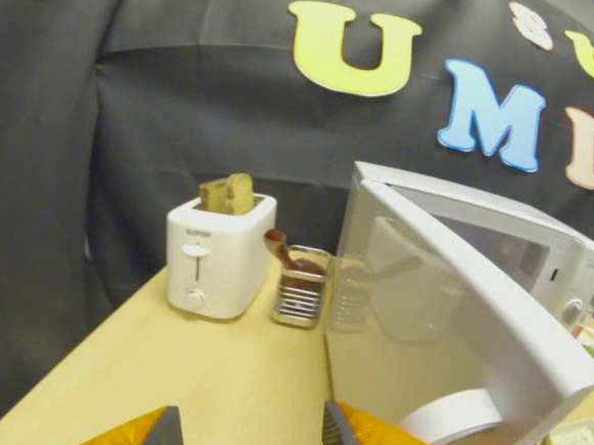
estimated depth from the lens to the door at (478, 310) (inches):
5.3
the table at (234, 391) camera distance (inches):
13.7
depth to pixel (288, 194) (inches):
33.3
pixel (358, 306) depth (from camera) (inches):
13.5
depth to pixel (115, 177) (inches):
30.8
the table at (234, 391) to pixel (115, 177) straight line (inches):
28.0
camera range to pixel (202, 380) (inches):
13.9
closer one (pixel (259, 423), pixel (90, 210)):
pixel (259, 423)
